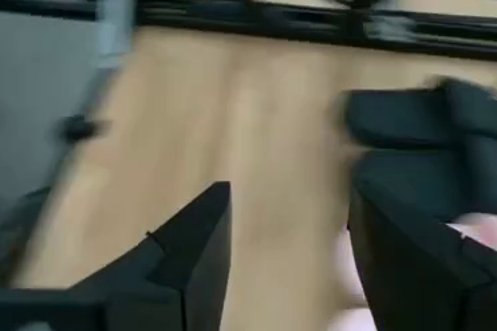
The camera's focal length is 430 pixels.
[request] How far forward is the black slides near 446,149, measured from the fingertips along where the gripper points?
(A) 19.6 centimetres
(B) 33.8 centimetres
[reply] (B) 33.8 centimetres
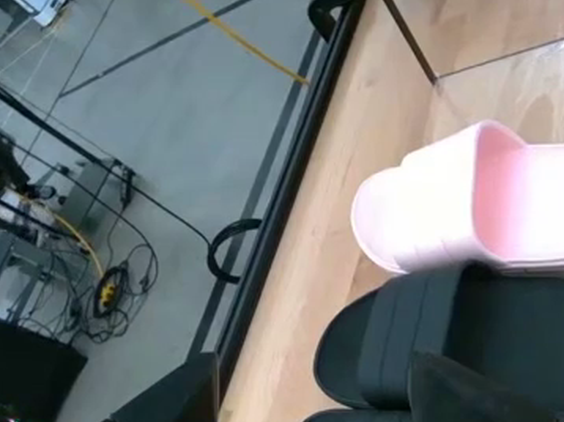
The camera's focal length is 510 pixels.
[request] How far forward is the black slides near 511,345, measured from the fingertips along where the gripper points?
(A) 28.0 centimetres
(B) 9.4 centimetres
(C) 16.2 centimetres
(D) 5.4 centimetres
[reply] (C) 16.2 centimetres
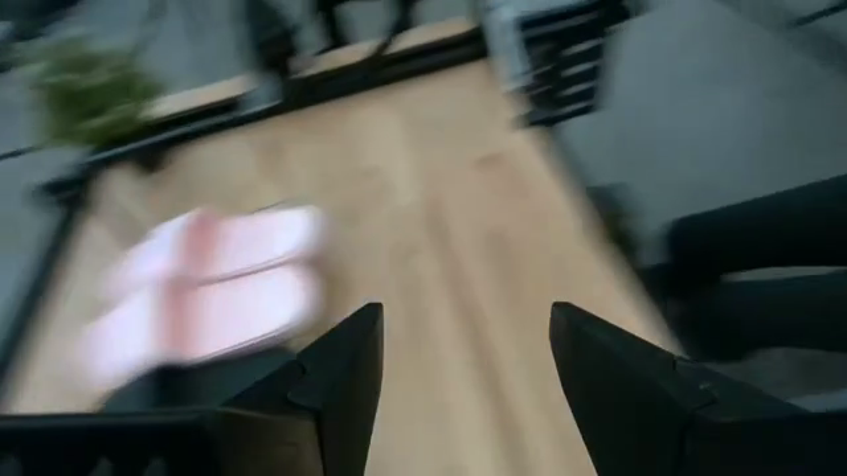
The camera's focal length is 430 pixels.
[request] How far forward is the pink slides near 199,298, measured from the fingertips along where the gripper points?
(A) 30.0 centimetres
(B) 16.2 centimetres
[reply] (A) 30.0 centimetres
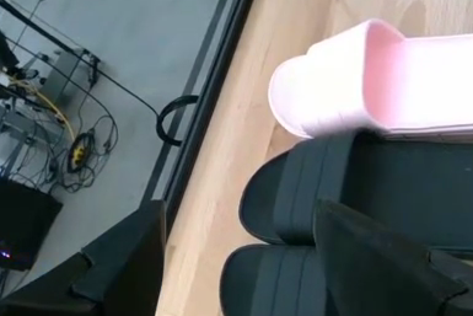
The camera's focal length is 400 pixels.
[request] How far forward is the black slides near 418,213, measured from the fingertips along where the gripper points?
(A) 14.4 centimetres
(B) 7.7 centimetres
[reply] (A) 14.4 centimetres
